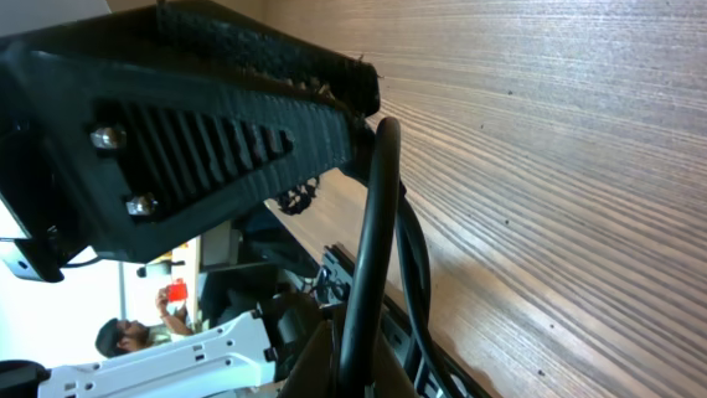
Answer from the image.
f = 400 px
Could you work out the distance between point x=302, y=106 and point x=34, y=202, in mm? 80
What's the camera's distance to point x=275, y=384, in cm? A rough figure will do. 40
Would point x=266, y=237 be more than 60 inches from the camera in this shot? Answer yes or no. Yes.
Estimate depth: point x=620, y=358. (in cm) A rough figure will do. 29
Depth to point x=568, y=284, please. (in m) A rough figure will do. 0.31
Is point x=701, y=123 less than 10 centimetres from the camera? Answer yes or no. No.
